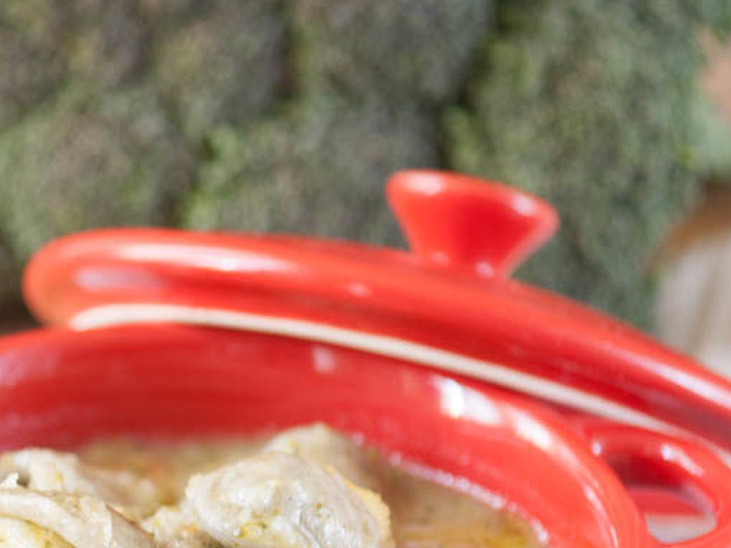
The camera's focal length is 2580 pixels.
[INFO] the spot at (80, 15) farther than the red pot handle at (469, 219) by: 10.8 cm
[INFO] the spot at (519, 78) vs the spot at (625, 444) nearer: the spot at (625, 444)
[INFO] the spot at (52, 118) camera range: 46.3 cm
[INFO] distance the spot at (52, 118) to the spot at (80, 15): 2.0 cm
